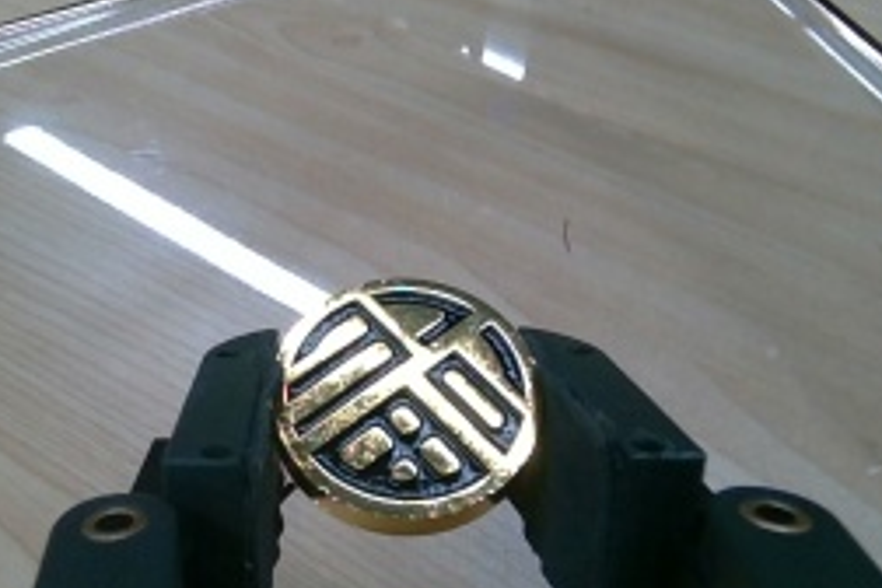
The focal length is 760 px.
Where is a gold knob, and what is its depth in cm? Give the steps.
Location: (407, 411)
Edges: (407, 281), (407, 533)
Apparent size = 533 - 281 = 252 px
True size ≈ 3.1 cm
Depth = focal length × true size / apparent size = 760 × 3.1 / 252 = 9.3 cm
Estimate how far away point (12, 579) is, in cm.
14.7
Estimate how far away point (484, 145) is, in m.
0.208
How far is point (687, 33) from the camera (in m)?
0.232
